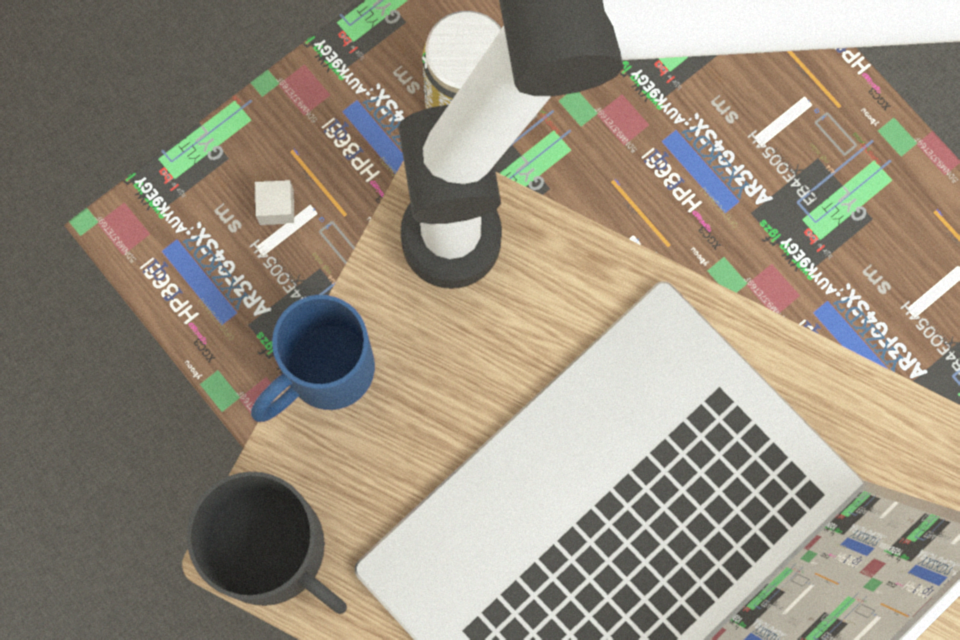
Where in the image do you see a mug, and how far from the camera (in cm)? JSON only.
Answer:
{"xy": [258, 541], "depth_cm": 127.8}

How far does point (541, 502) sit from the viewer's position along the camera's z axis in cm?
127.8

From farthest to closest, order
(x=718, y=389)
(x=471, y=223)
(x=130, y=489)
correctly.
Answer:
(x=130, y=489) > (x=718, y=389) > (x=471, y=223)

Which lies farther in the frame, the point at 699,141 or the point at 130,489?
the point at 130,489

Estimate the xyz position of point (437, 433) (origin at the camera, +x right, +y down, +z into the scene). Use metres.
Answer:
(-0.032, 0.085, 1.300)

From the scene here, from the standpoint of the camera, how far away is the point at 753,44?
0.936m

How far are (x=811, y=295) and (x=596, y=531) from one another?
0.247m

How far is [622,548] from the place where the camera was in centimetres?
127.1

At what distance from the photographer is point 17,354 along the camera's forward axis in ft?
6.887

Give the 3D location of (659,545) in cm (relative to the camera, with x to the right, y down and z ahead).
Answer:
(13.1, 16.5, 127.1)

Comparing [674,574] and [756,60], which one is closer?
[674,574]

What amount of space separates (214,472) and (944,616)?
3.391 ft

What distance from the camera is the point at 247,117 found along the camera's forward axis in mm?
1351

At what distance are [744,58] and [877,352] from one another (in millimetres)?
253

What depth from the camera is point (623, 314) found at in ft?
4.297

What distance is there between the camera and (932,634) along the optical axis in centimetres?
127.2

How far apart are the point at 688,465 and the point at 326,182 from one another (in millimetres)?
351

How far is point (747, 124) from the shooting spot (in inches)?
53.28
